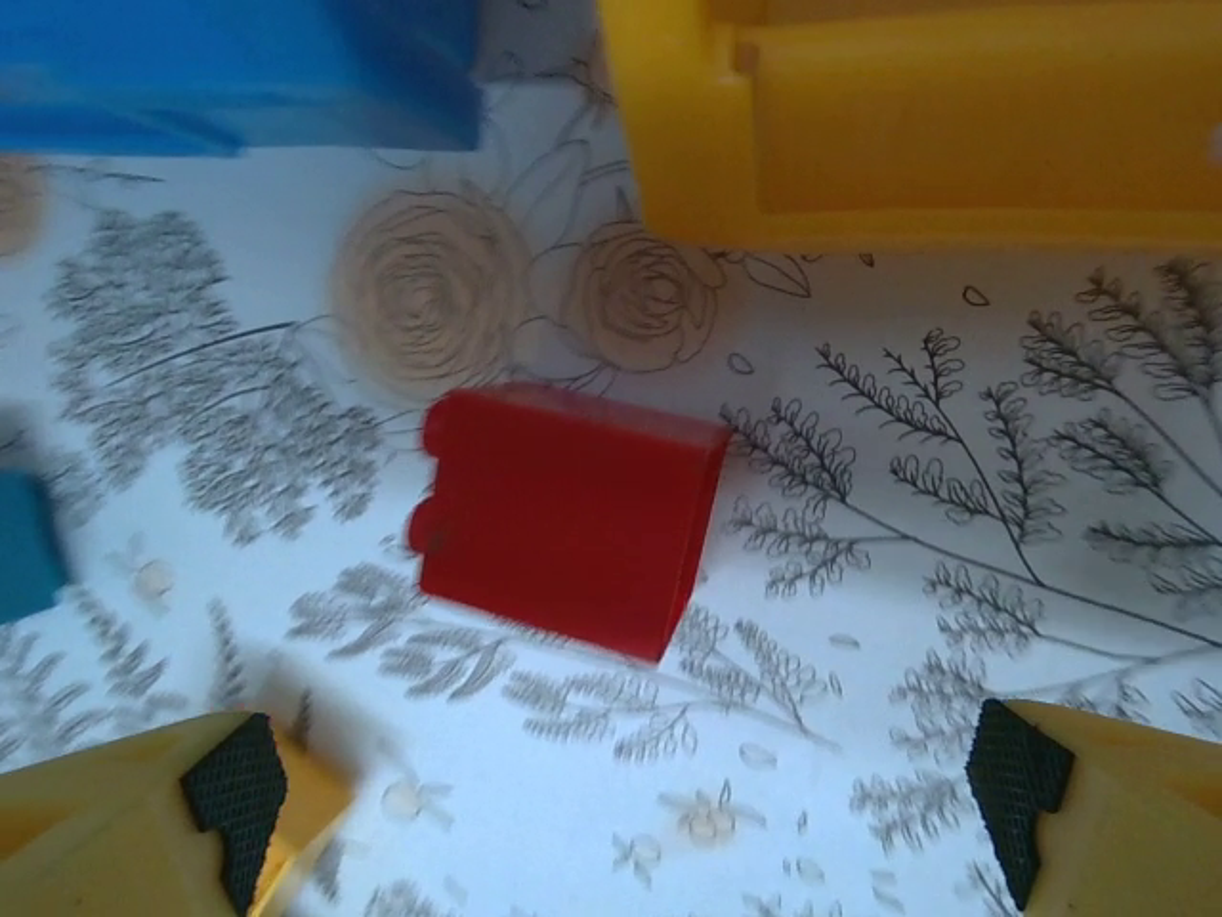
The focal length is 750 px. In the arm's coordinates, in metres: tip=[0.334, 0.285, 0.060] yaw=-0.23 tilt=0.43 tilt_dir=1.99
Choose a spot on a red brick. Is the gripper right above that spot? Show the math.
Red brick: pixel (564, 518)
Going straight down, the gripper lands at: (686, 631)
Offset right in the image ~ -0.011 m
Offset up in the image ~ 0.026 m
Image right, in the arm's axes = (cos(yaw), sin(yaw)) = (cos(-0.23), sin(-0.23)) = (0.974, -0.228)
Image up, in the arm's axes = (-sin(yaw), cos(yaw)) = (0.228, 0.974)
Move = offset right * image right + offset up * image up = -0.011 * (0.974, -0.228) + 0.026 * (0.228, 0.974) = (-0.005, 0.028) m
Target = tip + move = (0.334, 0.285) + (-0.005, 0.028) = (0.329, 0.313) m
Distance to move = sqrt((-0.005)**2 + 0.028**2) = 0.028 m
Lined up (within 0.02 m)? 0.028 >= 0.02, so no
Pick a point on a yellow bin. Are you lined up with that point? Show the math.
Yellow bin: pixel (917, 115)
Going straight down, the gripper lands at: (686, 631)
Offset right in the image ~ 0.033 m
Offset up in the image ~ 0.071 m
Image right, in the arm's axes = (cos(yaw), sin(yaw)) = (cos(-0.23), sin(-0.23)) = (0.974, -0.228)
Image up, in the arm's axes = (-sin(yaw), cos(yaw)) = (0.228, 0.974)
Move = offset right * image right + offset up * image up = 0.033 * (0.974, -0.228) + 0.071 * (0.228, 0.974) = (0.048, 0.062) m
Target = tip + move = (0.334, 0.285) + (0.048, 0.062) = (0.382, 0.347) m
Distance to move = sqrt(0.048**2 + 0.062**2) = 0.078 m
Lined up (within 0.02 m)? 0.078 >= 0.02, so no
